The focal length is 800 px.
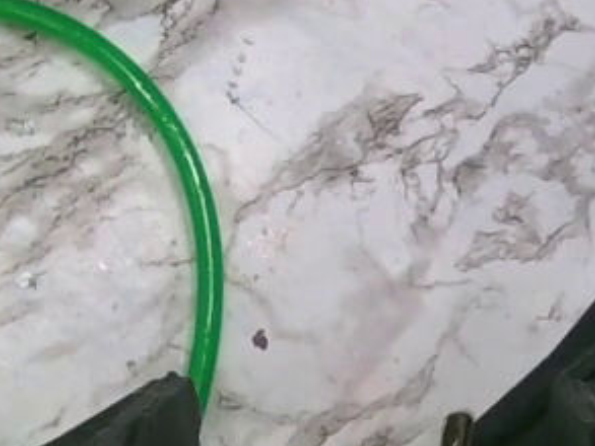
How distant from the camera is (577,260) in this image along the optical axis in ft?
1.53

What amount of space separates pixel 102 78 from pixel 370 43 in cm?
14.8

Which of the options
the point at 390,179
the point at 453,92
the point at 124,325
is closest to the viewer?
the point at 124,325

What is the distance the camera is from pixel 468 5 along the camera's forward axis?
48.7 centimetres

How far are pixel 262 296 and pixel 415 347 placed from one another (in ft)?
0.28

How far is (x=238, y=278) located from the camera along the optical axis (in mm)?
389

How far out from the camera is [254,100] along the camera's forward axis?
0.42 m

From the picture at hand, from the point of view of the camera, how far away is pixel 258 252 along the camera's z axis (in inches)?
15.58

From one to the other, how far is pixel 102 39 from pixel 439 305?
8.29 inches

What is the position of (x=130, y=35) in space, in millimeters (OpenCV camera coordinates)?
(-78, -89, 404)

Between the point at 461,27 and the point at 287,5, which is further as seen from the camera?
the point at 461,27

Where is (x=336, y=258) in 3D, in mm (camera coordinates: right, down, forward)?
(20, 19, 410)

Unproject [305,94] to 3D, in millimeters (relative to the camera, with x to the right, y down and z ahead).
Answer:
(6, -67, 429)

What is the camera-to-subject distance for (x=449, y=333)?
0.42 metres

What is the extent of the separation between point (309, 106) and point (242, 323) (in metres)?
0.12

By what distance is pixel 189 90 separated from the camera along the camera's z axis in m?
0.41

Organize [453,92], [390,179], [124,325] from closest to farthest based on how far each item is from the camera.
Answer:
1. [124,325]
2. [390,179]
3. [453,92]

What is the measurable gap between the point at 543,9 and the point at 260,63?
0.668 ft

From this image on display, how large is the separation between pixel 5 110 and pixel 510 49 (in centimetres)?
28.9

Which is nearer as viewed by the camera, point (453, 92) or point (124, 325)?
point (124, 325)

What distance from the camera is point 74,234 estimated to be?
0.37 metres

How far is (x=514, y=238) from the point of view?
454 millimetres

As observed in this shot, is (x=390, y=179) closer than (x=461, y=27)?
Yes
